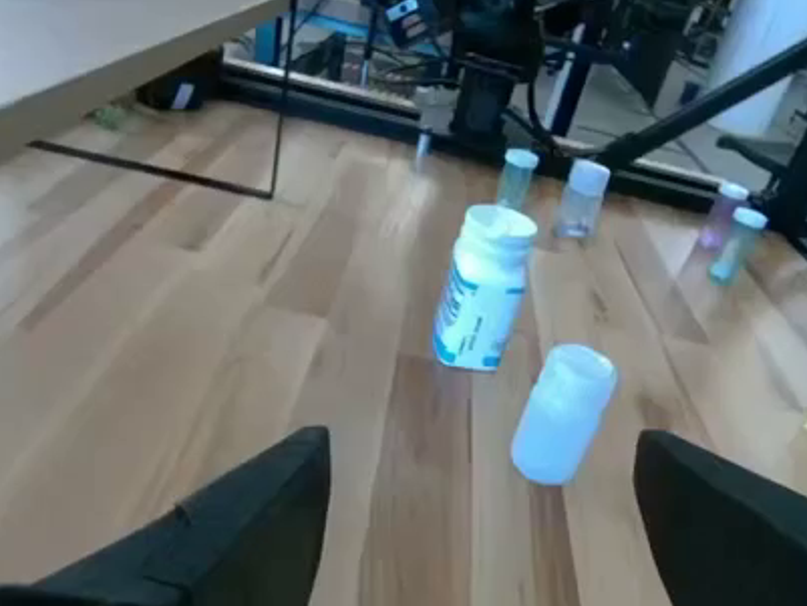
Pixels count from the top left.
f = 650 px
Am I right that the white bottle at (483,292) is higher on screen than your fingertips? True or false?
True.
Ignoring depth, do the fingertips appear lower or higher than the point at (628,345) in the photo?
Lower.
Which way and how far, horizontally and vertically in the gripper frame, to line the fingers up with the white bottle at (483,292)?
Right 0.014 metres, down 0.035 metres.
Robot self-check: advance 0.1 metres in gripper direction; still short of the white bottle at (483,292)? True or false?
True.
